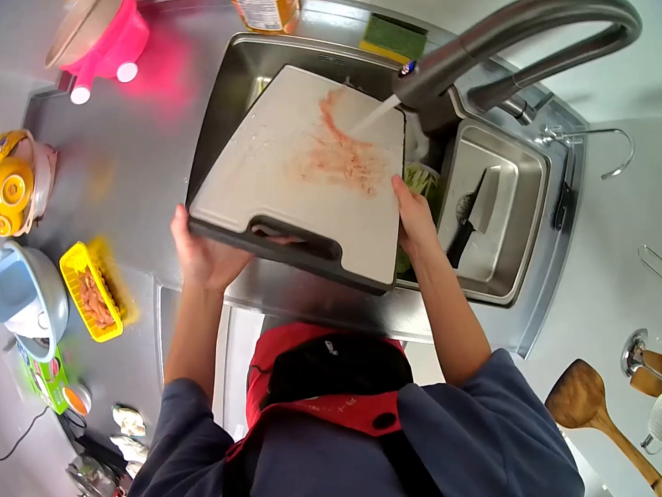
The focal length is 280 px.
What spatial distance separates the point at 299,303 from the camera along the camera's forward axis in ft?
1.883

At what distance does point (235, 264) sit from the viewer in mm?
337

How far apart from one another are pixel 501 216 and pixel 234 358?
141.2 centimetres

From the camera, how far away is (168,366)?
12.66 inches

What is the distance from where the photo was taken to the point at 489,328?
2.064ft

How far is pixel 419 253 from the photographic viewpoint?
374 mm

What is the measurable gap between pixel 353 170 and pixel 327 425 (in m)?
0.330

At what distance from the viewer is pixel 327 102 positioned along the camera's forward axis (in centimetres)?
44.5

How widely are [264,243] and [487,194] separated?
53.4cm

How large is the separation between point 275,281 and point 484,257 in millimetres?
489

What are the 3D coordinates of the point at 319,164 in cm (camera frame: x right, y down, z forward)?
(-1.6, -11.5, 37.6)

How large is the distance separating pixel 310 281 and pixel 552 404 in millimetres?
504

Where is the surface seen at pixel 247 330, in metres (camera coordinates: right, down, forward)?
(-0.435, 0.427, 1.388)

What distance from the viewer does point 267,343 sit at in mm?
627

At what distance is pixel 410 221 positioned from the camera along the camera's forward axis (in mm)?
376

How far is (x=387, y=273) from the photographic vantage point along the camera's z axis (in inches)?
13.48

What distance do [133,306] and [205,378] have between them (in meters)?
0.301

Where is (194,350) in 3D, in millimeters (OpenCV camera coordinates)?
(-182, 135, 327)
